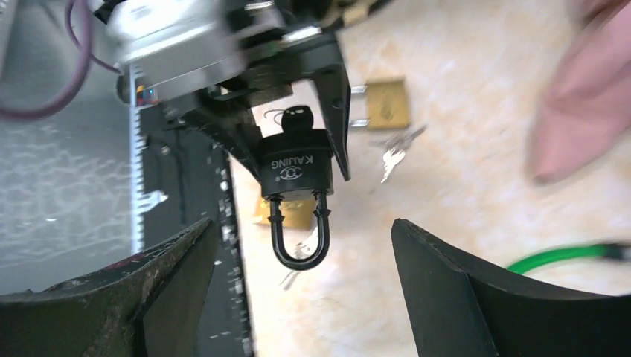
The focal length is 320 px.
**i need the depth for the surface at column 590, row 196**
Roughly 35.0 centimeters from the viewpoint.

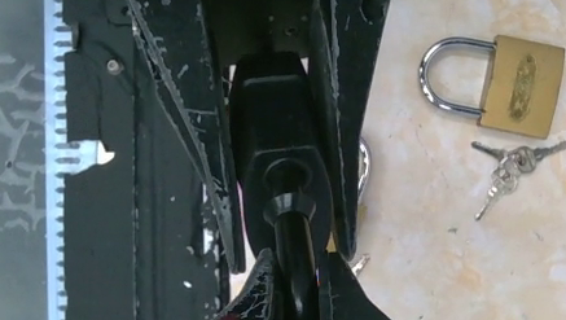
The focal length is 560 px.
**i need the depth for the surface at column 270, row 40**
Roughly 18.9 centimeters from the viewpoint.

